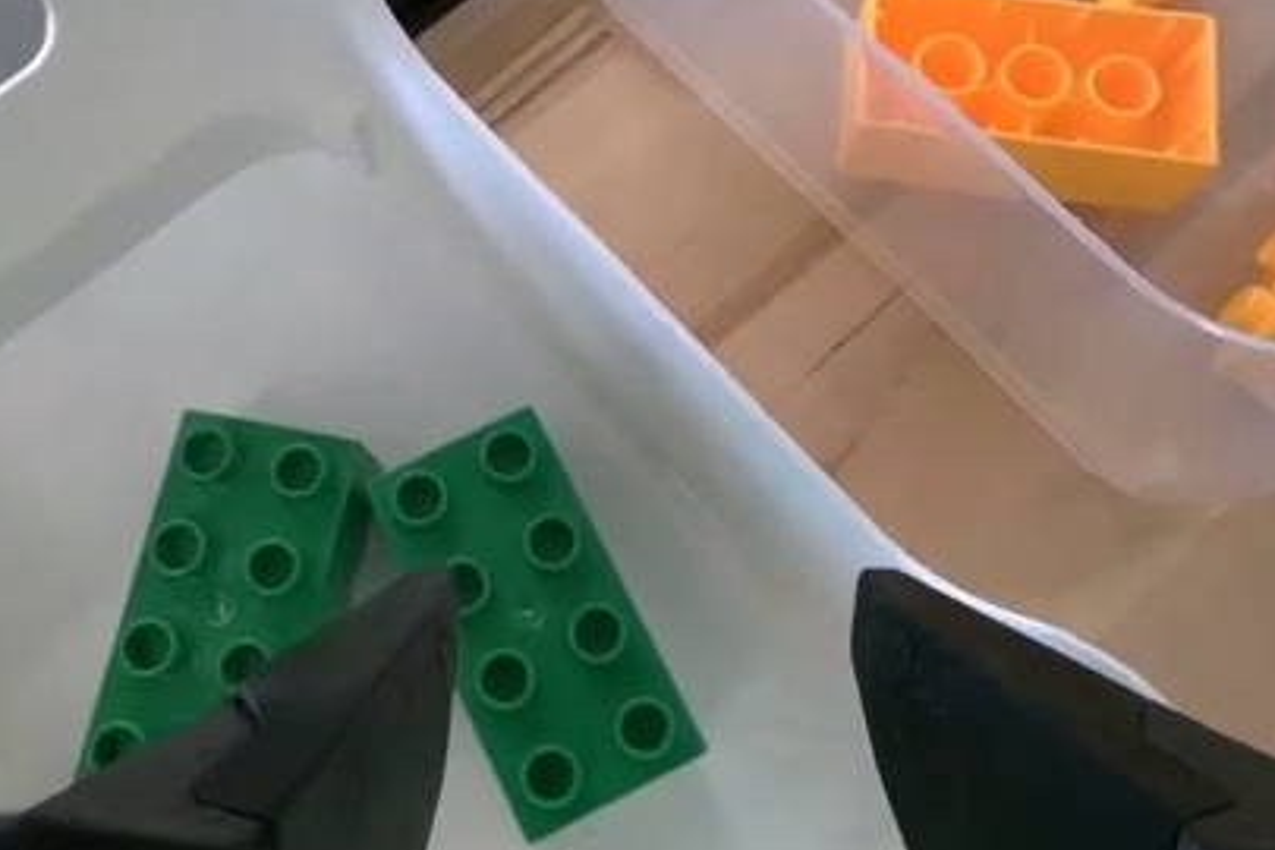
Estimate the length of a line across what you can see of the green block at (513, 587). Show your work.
Physical size ≈ 6.3 cm
Edges: (444, 447), (618, 797)
Apparent size = √((618 - 444)² + (797 - 447)²) = 391 px
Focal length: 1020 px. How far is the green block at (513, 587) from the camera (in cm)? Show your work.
Depth = focal length × physical size / apparent size = 1020 × 6.3 / 391 = 16.4 cm
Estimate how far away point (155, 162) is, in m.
0.193
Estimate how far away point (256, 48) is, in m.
0.189
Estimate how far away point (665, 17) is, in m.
0.205
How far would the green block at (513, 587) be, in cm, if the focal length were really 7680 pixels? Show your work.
Depth = focal length × physical size / apparent size = 7680 × 6.3 / 391 = 123.7 cm
